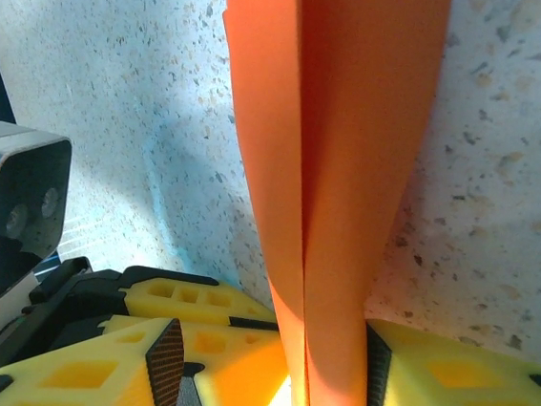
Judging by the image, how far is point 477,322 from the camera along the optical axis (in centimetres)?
8.2

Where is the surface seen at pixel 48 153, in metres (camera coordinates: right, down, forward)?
(-0.071, -0.016, 0.116)

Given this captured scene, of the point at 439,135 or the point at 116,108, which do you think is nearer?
the point at 439,135

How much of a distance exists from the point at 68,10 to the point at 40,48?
0.104 meters

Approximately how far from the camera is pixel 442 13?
0.221 ft

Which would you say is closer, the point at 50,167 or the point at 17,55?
the point at 50,167

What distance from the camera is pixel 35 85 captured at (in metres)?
0.354

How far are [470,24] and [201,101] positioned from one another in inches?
3.76

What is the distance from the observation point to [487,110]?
6.8cm

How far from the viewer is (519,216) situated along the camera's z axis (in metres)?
0.069

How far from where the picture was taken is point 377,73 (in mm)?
72

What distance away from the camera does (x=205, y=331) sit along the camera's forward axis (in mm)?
126

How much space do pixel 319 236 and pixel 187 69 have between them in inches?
3.52

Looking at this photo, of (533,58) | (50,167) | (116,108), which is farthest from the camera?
(116,108)

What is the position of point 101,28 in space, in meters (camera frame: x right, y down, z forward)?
(-0.088, -0.091, 0.190)

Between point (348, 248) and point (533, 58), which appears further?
point (348, 248)

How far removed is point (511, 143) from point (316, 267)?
0.153 ft

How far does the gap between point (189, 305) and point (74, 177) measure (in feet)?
0.842

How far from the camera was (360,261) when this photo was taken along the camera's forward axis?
3.40 inches

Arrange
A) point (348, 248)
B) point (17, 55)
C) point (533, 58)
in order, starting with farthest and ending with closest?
point (17, 55)
point (348, 248)
point (533, 58)

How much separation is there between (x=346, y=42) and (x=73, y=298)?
0.129m

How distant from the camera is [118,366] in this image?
6.6cm

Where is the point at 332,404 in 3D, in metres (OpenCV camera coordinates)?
(0.015, 0.049, 0.092)
